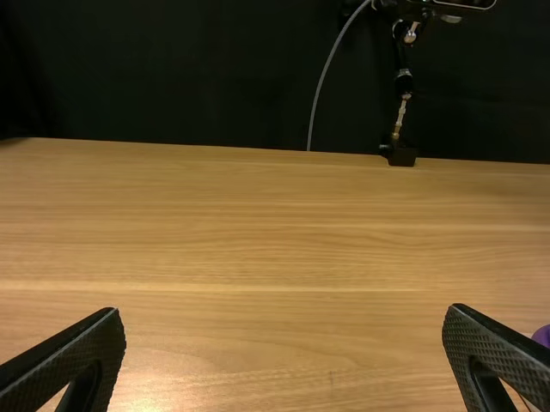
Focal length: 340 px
[INFO] farther from lens, point (488, 65) or point (244, 188): Point (488, 65)
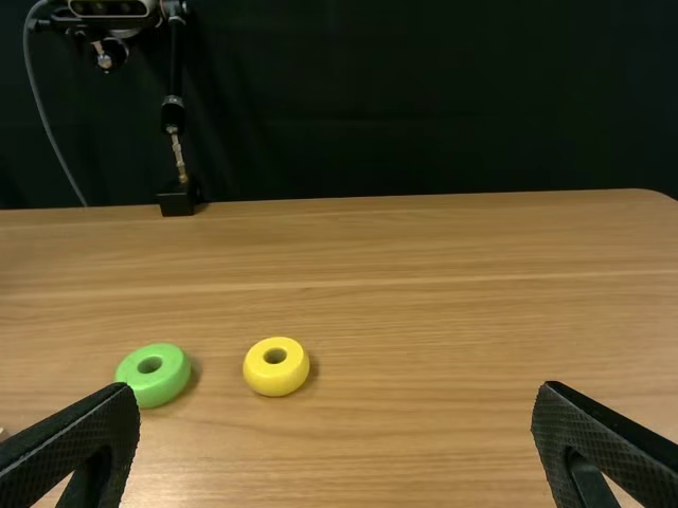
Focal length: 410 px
[INFO] farther from lens, point (561, 395) or point (189, 86): Point (189, 86)
